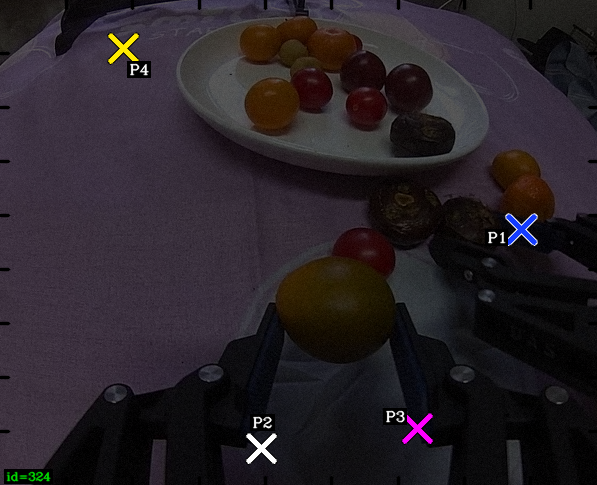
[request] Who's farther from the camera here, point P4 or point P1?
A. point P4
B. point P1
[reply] A
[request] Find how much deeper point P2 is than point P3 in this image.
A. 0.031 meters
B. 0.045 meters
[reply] B
